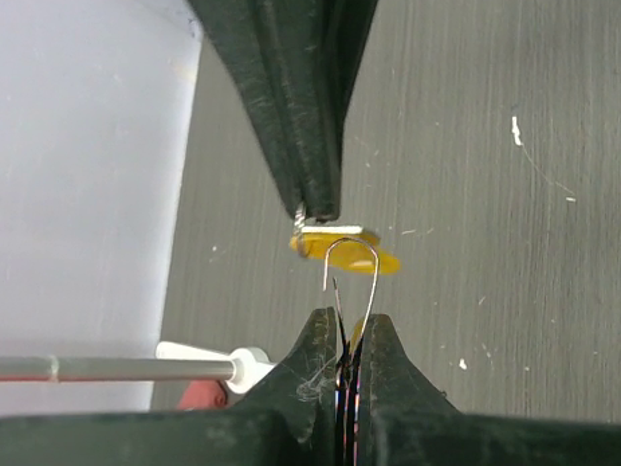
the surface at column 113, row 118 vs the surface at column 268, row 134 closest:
the surface at column 268, row 134
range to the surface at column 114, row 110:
82.6 cm
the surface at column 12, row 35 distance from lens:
72.9 cm
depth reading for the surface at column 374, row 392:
8.5 cm
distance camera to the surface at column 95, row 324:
79.0 cm
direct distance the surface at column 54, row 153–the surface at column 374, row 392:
77.7 cm
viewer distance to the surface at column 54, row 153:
75.9 cm
